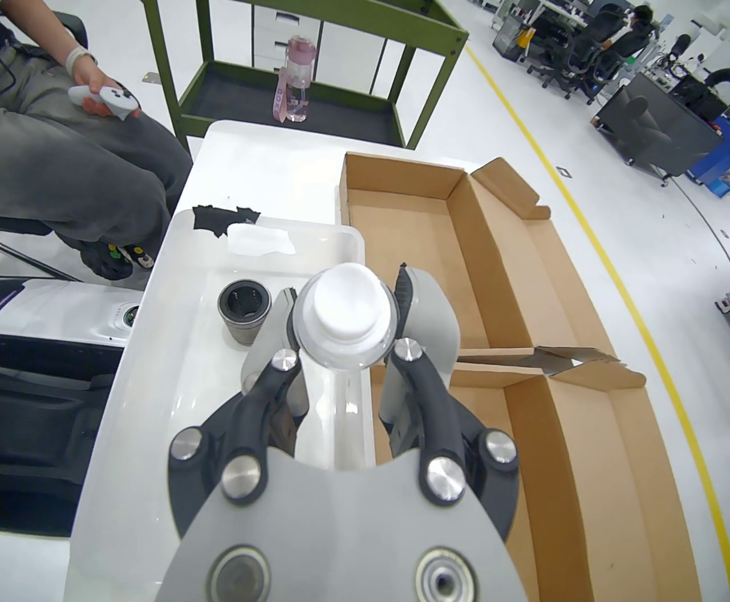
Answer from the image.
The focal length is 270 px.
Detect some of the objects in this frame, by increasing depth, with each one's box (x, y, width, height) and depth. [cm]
brown cardboard box: [340, 154, 360, 448]; 25.1 cm
white plastic tray: [64, 210, 311, 392]; 29.4 cm
pink water bottle: [273, 36, 44, 86]; 83.2 cm
green metal cart: [142, 0, 326, 149]; 84.3 cm
black office chair: [527, 26, 74, 73]; 287.0 cm

